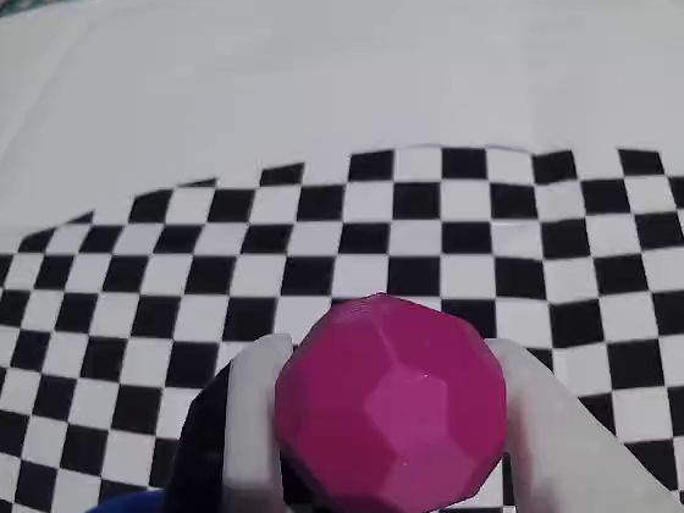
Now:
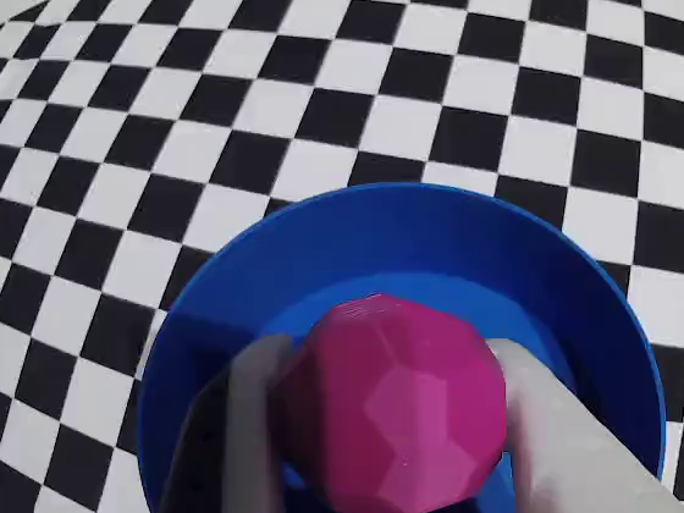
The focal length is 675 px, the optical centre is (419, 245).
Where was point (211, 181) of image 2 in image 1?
[62, 469]
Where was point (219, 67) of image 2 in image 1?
[53, 370]
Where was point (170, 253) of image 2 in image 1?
out of view
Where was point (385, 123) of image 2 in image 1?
[172, 415]
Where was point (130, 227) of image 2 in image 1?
[16, 504]
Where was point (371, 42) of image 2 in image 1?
[157, 339]
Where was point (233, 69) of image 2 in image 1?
[63, 371]
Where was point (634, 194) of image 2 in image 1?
hidden
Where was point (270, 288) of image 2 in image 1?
out of view
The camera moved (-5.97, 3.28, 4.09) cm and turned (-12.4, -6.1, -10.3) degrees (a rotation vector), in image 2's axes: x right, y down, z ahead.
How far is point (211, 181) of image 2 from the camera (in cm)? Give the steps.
Same point in image 1: (62, 469)
Lens distortion: too large to triangulate
Estimated depth ≈ 18.7 cm
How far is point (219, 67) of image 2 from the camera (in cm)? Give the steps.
Same point in image 1: (53, 370)
Lens distortion: too large to triangulate
Estimated depth ≈ 20.7 cm
